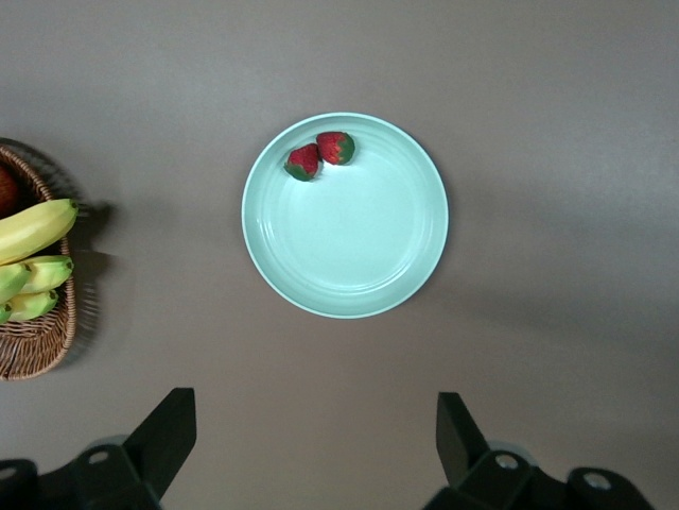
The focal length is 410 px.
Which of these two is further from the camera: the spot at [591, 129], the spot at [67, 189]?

the spot at [67, 189]

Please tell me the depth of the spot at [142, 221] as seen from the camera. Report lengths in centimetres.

44.5 cm

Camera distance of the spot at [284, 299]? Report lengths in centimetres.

42.0 cm

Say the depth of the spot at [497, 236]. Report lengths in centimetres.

40.5 cm

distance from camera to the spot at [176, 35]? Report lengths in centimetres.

39.1 cm

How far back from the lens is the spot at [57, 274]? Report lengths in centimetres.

41.0 cm

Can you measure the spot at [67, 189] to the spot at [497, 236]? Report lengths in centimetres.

45.8 cm

